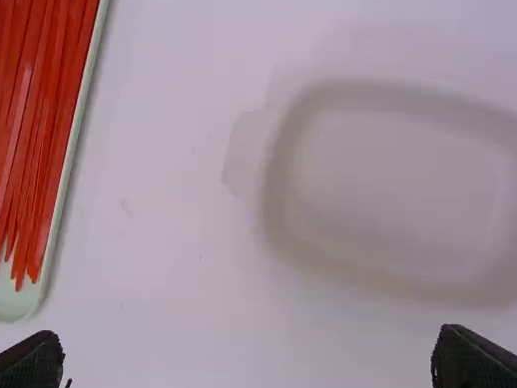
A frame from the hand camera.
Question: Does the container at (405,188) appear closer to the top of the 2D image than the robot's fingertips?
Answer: Yes.

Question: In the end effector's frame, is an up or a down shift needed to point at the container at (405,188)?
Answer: You'd move down.

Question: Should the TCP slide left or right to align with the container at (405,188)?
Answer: Right.

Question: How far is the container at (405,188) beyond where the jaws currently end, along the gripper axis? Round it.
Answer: Still 19 cm.

